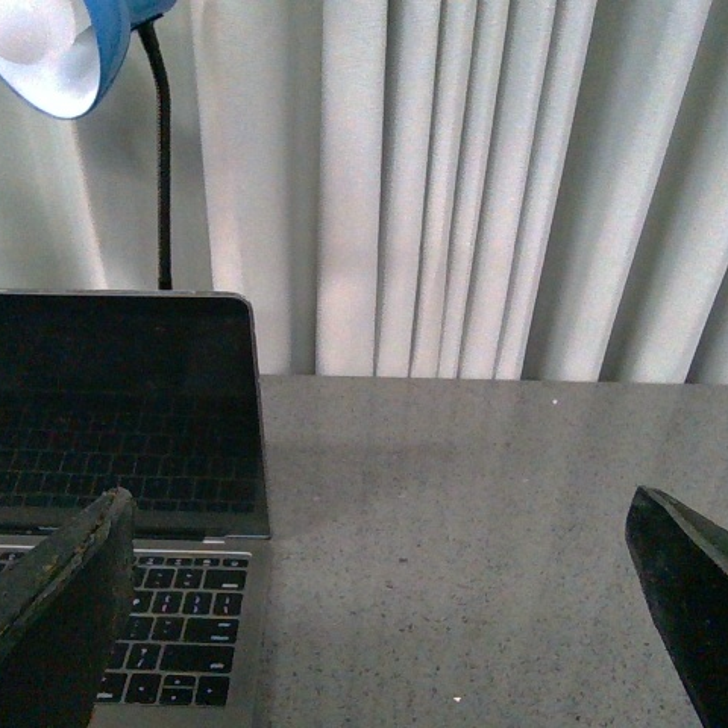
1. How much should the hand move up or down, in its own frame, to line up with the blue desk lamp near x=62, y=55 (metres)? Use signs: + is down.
-0.054
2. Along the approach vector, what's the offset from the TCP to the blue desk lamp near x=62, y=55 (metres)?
0.328
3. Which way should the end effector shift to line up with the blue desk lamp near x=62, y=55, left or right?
left
